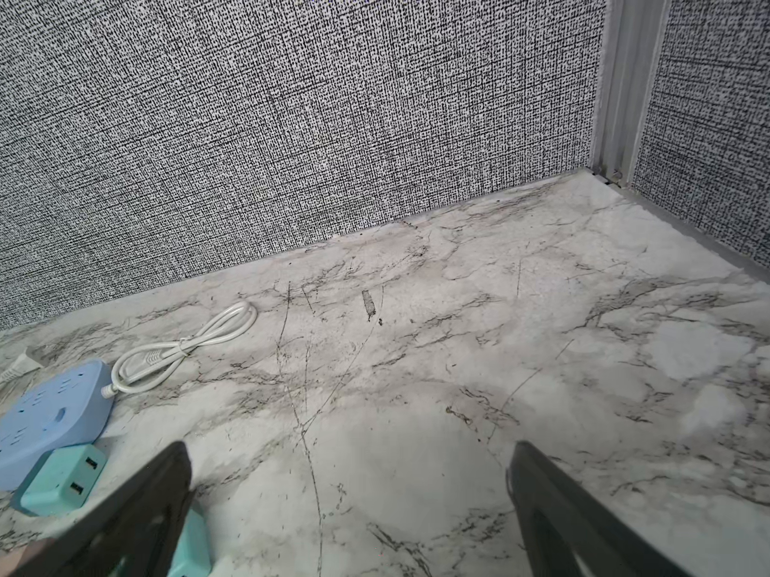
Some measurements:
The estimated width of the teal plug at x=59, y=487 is 4.4 cm.
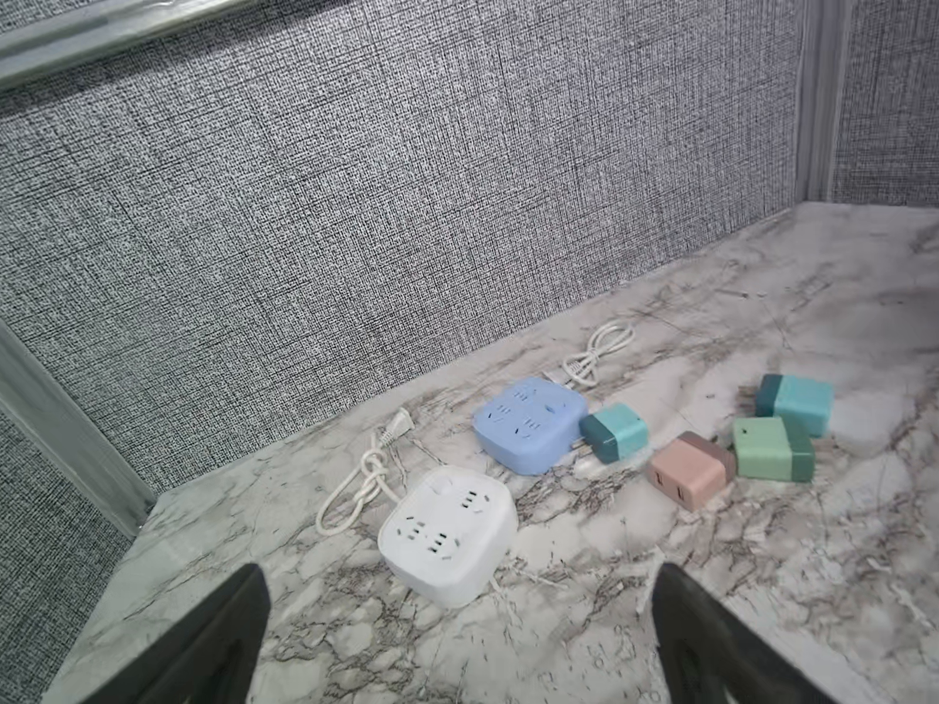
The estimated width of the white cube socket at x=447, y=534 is 9.9 cm.
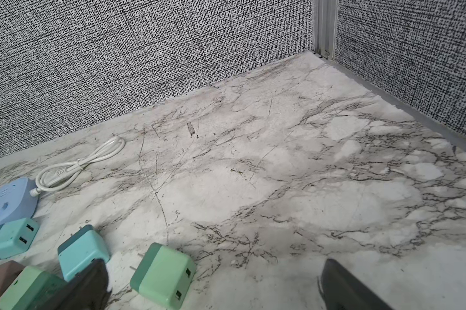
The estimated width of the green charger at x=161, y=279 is 5.0 cm.
